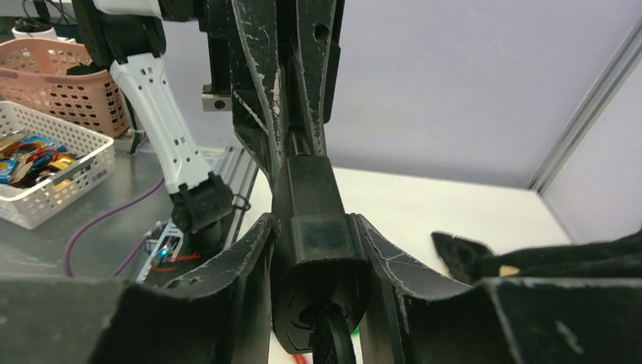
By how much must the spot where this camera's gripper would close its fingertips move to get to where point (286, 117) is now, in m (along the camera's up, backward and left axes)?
(0.045, 0.007, 0.013)

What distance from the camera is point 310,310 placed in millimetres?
100

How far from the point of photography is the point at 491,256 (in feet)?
1.813

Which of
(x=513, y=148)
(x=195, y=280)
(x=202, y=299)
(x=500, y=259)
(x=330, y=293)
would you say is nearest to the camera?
(x=202, y=299)

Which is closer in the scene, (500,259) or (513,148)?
(500,259)

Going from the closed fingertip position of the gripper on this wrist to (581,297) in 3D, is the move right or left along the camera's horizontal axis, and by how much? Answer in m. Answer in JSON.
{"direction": "right", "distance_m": 0.028}

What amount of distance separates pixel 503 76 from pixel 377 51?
0.897ft

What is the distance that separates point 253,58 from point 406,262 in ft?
0.345

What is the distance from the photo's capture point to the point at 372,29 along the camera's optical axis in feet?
2.098

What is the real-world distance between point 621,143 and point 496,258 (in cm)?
38.4

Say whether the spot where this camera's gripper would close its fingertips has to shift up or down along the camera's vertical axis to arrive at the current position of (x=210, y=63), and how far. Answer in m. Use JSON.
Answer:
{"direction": "up", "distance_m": 0.083}

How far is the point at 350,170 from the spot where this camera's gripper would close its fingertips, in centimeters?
66.7

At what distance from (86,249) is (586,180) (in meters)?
1.003

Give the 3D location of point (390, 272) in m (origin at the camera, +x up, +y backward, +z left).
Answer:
(-0.022, -0.081, -0.018)

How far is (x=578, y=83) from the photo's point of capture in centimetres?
68.3

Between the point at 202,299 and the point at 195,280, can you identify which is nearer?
the point at 202,299

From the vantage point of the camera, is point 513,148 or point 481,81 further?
point 513,148

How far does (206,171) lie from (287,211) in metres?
0.417

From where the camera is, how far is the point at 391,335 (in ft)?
0.224

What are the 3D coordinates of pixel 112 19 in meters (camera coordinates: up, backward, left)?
(0.208, -0.411, 0.262)

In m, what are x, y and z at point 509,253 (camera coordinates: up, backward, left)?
(-0.114, -0.525, -0.307)

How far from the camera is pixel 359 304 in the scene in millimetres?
100

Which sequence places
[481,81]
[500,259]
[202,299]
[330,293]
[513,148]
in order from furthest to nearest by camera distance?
1. [513,148]
2. [481,81]
3. [500,259]
4. [330,293]
5. [202,299]

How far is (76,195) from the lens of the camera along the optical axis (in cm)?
62.3

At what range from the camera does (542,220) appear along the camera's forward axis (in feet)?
2.430

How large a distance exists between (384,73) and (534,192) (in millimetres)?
497

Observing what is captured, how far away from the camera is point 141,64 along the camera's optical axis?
1.444ft
